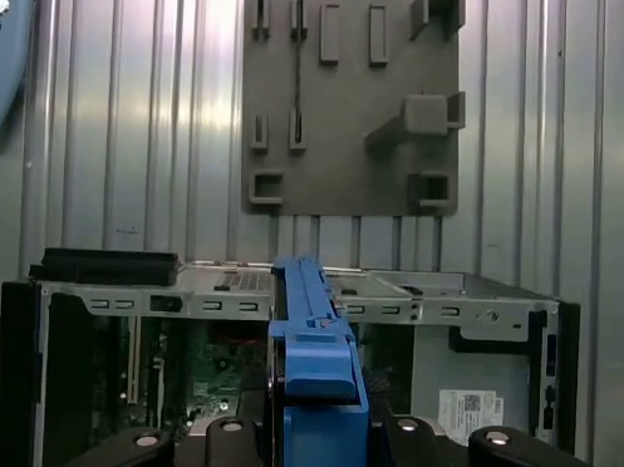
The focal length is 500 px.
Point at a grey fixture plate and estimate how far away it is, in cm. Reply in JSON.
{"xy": [354, 102], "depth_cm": 47.7}
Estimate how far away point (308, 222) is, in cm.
48.2
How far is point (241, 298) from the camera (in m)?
0.304
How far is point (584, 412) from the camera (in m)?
0.485
